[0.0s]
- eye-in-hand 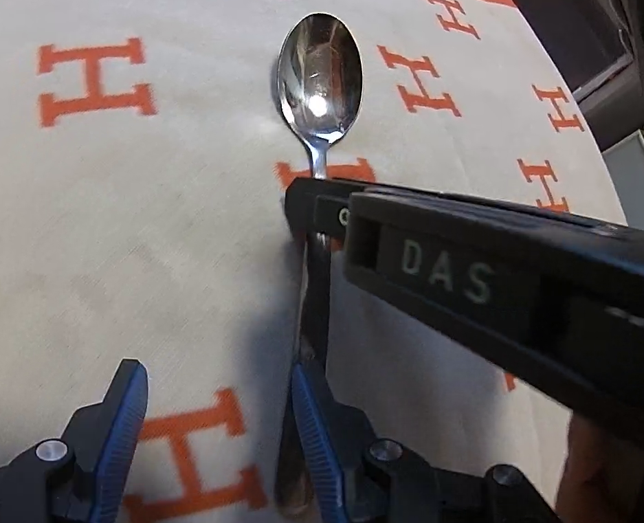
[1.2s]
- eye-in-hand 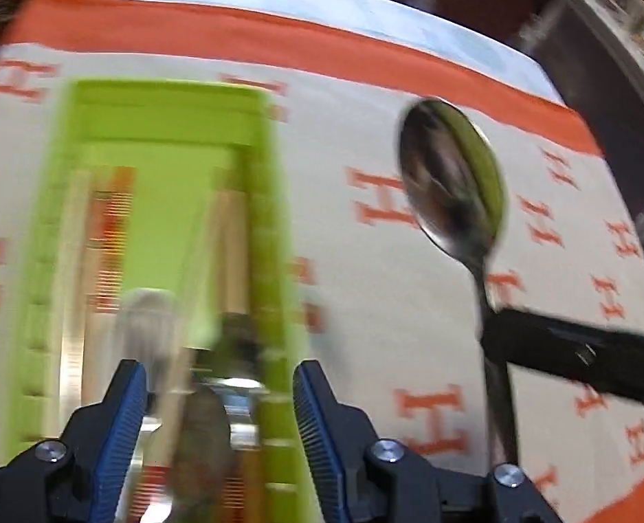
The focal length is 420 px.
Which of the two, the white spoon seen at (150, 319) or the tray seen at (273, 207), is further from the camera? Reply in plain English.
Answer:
The tray is further away.
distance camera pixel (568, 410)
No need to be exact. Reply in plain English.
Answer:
Close to 275 millimeters.
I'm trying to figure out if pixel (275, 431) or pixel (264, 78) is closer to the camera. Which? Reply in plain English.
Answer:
Going with pixel (275, 431).
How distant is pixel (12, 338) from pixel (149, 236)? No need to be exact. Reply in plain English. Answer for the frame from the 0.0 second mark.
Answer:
Approximately 58 millimeters.
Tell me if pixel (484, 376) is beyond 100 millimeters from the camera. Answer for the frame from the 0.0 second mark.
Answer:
Yes.
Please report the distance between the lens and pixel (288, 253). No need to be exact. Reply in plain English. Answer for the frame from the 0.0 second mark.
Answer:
156 millimeters from the camera.
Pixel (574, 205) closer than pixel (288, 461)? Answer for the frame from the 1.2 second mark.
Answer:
No.
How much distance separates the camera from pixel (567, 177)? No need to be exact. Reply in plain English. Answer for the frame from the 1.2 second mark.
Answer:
That's 414 millimeters.
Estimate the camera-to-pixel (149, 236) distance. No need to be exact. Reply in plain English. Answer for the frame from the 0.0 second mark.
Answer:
The depth is 134 millimeters.
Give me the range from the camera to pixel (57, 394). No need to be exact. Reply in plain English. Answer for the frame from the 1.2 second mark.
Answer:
Roughly 158 millimeters.
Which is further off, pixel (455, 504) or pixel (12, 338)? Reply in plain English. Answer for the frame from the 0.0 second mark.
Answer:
Pixel (12, 338) is the more distant one.
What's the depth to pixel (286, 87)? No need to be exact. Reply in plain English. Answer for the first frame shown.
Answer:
Roughly 168 millimeters.
